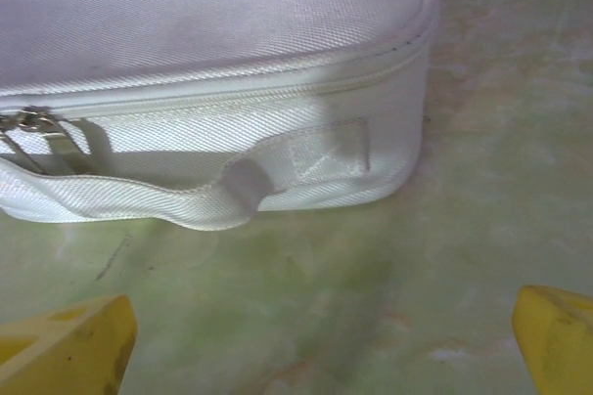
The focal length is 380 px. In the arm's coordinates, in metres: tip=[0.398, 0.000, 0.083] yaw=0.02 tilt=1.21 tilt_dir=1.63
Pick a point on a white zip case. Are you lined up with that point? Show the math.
White zip case: pixel (215, 53)
Where the gripper would land if lowered vertically: (344, 388)
Gap right in the image ≈ -0.035 m
Gap up in the image ≈ 0.088 m
Image right, in the arm's axes = (cos(yaw), sin(yaw)) = (cos(0.02), sin(0.02)) = (1.000, 0.020)
Image up, in the arm's axes = (-sin(yaw), cos(yaw)) = (-0.020, 1.000)
Move = gap right × image right + gap up × image up = -0.035 × (1.000, 0.020) + 0.088 × (-0.020, 1.000) = (-0.037, 0.087) m
Goal = tip + move = (0.398, 0.000) + (-0.037, 0.087) = (0.361, 0.087) m
Length of the move = √((-0.037)² + 0.087²) = 0.095 m
Lined up (within 0.02 m)? 0.095 ≥ 0.02, so no
